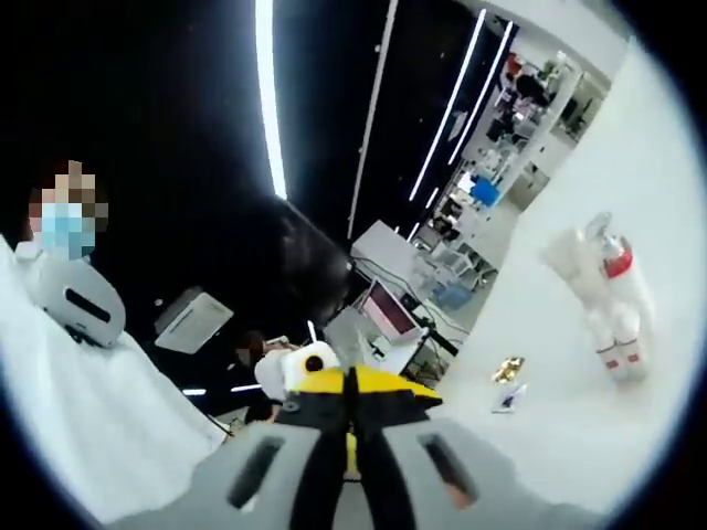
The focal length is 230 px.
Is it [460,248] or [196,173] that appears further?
[460,248]

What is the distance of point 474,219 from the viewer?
2708mm

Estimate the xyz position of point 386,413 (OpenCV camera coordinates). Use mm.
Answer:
(12, 53, 69)

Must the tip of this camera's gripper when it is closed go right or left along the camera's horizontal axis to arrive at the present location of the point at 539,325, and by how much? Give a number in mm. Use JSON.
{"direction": "right", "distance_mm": 372}

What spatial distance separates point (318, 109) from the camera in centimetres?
204.3

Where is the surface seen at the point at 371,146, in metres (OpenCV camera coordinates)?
(0.309, -1.820, 3.259)

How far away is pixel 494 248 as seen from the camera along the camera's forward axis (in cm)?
255.7

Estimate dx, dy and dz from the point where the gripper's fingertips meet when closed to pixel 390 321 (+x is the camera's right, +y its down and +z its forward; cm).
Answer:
(13.9, 17.1, 74.3)

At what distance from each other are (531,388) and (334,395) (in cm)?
36.8

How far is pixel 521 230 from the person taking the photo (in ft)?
2.732

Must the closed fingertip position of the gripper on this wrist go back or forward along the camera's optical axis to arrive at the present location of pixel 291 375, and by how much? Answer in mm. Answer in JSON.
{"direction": "forward", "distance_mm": 97}

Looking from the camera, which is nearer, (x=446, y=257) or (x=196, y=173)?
(x=196, y=173)

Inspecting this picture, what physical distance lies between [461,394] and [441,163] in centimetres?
580.6

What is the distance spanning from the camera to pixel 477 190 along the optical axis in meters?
2.560

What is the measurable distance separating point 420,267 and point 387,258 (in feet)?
2.587

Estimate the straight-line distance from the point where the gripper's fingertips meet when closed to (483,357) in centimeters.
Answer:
51.9

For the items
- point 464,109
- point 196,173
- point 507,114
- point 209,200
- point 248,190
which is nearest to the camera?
point 196,173

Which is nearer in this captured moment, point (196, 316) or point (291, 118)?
point (291, 118)

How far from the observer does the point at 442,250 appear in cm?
350.4

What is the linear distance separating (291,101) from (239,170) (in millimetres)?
838

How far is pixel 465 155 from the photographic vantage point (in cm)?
463.9

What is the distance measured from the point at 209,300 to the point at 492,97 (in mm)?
6275

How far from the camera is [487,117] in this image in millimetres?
3674

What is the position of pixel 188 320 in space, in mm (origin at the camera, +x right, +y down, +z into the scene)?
(-1935, 679, 2183)

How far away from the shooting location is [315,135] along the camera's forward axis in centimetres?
232.1

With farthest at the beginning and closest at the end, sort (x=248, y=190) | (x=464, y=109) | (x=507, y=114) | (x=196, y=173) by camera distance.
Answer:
(x=464, y=109), (x=507, y=114), (x=248, y=190), (x=196, y=173)

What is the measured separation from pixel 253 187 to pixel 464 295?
328.4 centimetres
